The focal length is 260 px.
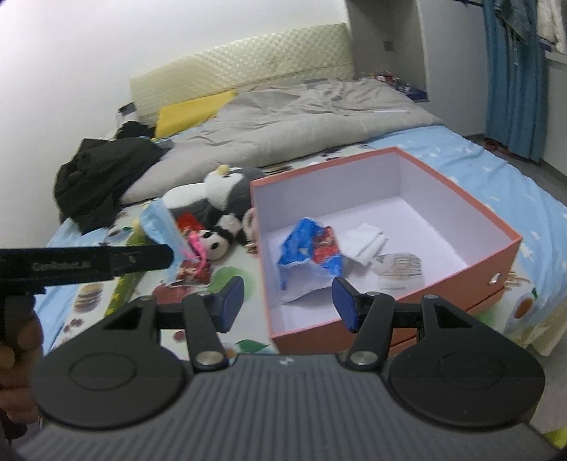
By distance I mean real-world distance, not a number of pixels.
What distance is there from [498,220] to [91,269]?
400mm

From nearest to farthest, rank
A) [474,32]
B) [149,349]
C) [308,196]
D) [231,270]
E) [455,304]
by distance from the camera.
1. [149,349]
2. [455,304]
3. [231,270]
4. [308,196]
5. [474,32]

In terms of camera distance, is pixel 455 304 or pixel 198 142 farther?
pixel 198 142

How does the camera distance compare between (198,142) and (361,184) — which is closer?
(361,184)

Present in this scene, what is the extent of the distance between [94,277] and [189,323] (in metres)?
0.08

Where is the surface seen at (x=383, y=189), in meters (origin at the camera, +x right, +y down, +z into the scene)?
(0.207, -0.064, 0.541)

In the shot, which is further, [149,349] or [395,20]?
[395,20]

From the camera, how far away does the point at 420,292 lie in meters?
0.20

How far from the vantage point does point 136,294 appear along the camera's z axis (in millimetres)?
462

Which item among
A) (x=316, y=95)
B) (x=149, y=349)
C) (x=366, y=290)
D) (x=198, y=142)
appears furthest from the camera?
(x=316, y=95)

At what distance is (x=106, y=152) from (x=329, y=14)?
76.38 inches

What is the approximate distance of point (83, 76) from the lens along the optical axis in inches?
61.32

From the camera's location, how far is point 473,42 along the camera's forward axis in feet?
4.42

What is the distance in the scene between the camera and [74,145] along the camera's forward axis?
1.80 m

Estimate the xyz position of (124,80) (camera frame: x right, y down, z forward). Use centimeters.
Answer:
(-140.3, -119.2, 170.2)

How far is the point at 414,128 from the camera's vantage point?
34.40 inches

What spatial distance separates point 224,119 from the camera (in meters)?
1.18

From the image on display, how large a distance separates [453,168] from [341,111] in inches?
22.43

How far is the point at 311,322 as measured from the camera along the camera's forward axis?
0.35 m

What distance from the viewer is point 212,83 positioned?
5.925ft

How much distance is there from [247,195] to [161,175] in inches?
17.66

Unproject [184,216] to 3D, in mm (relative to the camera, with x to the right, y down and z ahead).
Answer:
(-216, -7, 517)

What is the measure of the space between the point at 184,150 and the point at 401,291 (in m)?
0.99
